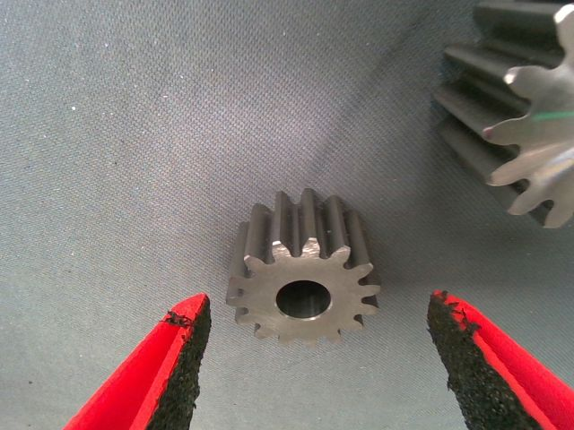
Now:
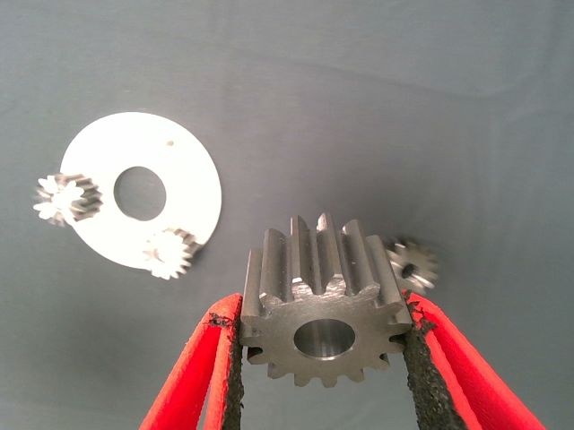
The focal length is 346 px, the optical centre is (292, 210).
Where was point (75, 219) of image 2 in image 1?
out of view
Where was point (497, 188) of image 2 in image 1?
out of view
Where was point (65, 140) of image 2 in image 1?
out of view
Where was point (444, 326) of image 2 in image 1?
on the gripper
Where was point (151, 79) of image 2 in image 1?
out of view
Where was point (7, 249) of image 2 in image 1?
out of view
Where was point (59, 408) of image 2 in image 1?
out of view
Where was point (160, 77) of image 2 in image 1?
out of view
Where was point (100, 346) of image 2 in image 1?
out of view
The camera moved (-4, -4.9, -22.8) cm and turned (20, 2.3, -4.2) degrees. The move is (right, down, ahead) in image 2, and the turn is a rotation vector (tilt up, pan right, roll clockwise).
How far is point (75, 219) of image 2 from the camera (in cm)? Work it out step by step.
Same point in image 1: out of view, so can't triangulate
Depth by eye ≈ 29.3 cm
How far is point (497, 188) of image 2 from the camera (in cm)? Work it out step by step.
Same point in image 1: out of view, so can't triangulate
Depth by eye ≈ 31.4 cm
